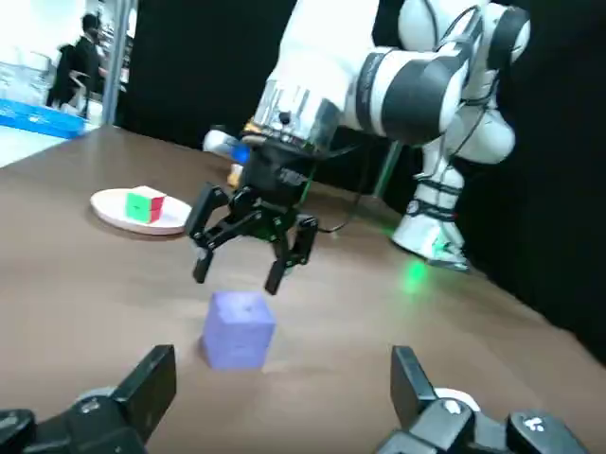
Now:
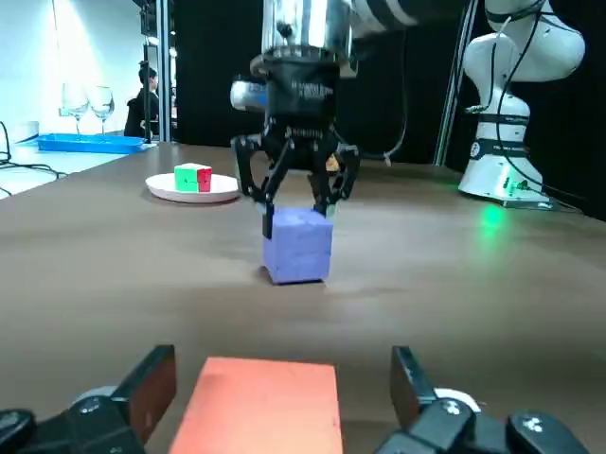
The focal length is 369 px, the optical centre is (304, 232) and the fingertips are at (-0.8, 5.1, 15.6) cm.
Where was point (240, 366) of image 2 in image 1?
out of view
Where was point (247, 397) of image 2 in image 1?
out of view
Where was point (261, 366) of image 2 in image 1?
out of view
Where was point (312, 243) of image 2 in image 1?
[253, 338]
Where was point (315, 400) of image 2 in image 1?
out of view
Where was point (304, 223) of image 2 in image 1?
[248, 319]
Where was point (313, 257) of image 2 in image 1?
[252, 350]
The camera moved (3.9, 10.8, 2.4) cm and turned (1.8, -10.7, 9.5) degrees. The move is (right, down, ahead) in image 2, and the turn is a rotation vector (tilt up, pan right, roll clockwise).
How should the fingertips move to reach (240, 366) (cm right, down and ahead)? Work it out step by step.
In image 1: out of view, so can't triangulate
Depth ≈ 16.8 cm
Right of the camera = (x - centre x) * depth / focal length = (240 - 304) * 16.8 / 369 = -2.9 cm
Down from the camera = (y - centre y) * depth / focal length = (366 - 232) * 16.8 / 369 = 6.1 cm
Offset = (right, down, depth) - fingertips = (-2.9, 6.1, 16.8) - (-0.8, 5.1, 15.6) = (-2.1, 1.0, 1.2) cm
Would the fingertips close on that exact spot? maybe
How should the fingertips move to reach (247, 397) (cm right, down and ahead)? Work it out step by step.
In image 1: out of view, so can't triangulate
Depth ≈ 15.0 cm
Right of the camera = (x - centre x) * depth / focal length = (247 - 304) * 15.0 / 369 = -2.3 cm
Down from the camera = (y - centre y) * depth / focal length = (397 - 232) * 15.0 / 369 = 6.7 cm
Offset = (right, down, depth) - fingertips = (-2.3, 6.7, 15.0) - (-0.8, 5.1, 15.6) = (-1.5, 1.6, -0.6) cm
Would the fingertips close on that exact spot? maybe
